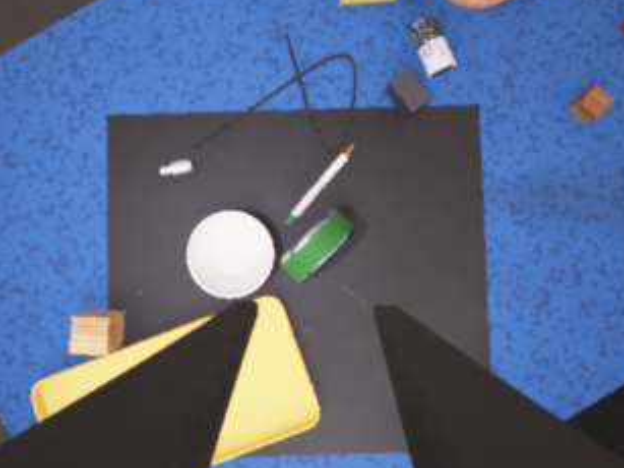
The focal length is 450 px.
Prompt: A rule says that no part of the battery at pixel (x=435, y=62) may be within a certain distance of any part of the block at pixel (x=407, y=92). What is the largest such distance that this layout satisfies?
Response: 2 cm

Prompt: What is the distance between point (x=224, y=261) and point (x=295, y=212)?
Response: 10 cm

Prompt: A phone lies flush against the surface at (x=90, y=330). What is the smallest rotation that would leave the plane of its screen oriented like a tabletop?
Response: 0°

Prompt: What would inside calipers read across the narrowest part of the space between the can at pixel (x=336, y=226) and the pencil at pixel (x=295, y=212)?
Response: 2 cm

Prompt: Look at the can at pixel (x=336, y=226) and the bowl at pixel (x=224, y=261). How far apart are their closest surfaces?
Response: 1 cm

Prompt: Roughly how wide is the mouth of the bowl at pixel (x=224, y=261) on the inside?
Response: 9 cm

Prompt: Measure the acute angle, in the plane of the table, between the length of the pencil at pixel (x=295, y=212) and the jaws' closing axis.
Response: 51°

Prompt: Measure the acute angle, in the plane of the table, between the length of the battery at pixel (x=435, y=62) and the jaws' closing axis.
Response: 65°

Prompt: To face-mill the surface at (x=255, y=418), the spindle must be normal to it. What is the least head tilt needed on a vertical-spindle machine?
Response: 0°

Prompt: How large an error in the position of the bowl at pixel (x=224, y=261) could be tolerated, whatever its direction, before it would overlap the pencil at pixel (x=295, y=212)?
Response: 3 cm

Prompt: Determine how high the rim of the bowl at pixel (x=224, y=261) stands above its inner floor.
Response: 3 cm

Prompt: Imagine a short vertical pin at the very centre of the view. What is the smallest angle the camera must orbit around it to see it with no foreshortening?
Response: 88°

